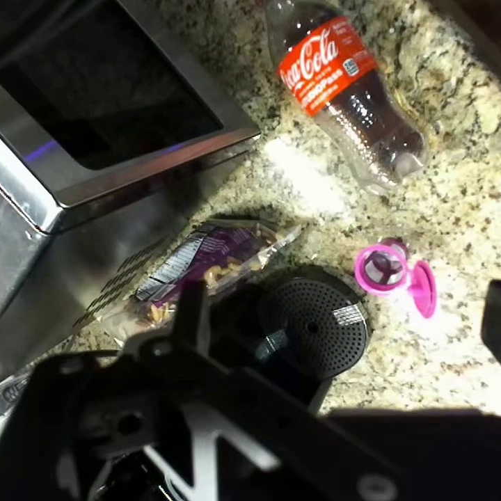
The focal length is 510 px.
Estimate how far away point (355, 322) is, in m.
0.533
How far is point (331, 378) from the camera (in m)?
0.585
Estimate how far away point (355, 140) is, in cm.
43.0
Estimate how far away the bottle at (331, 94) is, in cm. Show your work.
Physical size ~ 6.9 cm
Endpoints: (306, 113), (376, 62)
Apparent size = sqrt((376 - 306)**2 + (113 - 62)**2) = 87 px
Distance from the camera = focal length * physical size / apparent size = 510 * 6.9 / 87 = 40.4 cm
